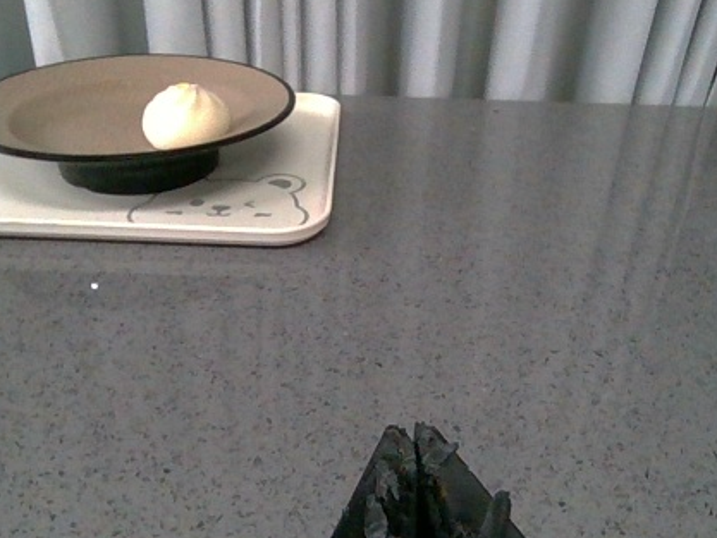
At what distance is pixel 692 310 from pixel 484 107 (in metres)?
0.359

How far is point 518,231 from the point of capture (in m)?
0.438

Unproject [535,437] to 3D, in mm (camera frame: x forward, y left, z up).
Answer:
(277, -71, -68)

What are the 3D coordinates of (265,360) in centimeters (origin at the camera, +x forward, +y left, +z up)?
(31.2, 4.3, -4.2)

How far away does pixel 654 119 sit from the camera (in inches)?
25.62

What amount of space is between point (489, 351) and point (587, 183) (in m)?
0.240

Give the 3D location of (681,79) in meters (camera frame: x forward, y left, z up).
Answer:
(0.692, -0.321, 0.188)

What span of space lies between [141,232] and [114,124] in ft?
0.512

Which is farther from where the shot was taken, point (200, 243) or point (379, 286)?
point (200, 243)

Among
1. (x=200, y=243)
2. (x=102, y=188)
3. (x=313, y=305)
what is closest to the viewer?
(x=313, y=305)

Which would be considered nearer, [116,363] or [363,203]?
[116,363]

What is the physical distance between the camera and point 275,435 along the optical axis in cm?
27.0

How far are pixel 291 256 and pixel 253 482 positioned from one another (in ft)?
0.560

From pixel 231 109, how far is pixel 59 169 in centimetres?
12.9

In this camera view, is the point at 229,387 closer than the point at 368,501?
No

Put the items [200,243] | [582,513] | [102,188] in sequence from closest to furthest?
[582,513] → [200,243] → [102,188]

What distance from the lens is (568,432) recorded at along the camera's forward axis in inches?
11.04

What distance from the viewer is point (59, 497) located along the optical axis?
0.238 m

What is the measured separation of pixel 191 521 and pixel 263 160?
0.333 metres

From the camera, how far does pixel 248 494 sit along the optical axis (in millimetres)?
244

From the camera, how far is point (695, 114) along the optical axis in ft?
2.194

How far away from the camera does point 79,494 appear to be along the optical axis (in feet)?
0.788

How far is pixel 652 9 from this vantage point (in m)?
0.653
